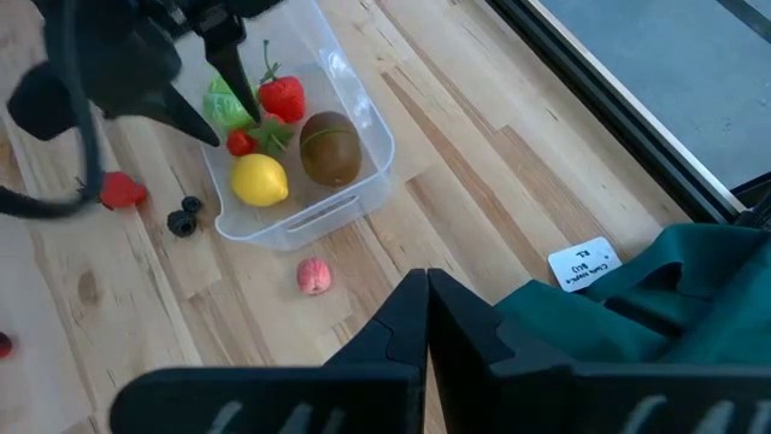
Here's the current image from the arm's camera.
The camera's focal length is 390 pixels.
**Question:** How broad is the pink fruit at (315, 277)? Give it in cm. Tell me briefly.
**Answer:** Maybe 2.7 cm.

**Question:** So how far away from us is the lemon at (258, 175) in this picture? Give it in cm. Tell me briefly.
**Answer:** 33.5 cm, roughly.

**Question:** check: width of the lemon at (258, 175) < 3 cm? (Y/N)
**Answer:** N.

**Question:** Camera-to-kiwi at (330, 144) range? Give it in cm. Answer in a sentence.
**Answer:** It's about 33.3 cm away.

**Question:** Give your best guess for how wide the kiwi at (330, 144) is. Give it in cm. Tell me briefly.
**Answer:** Somewhere near 5.2 cm.

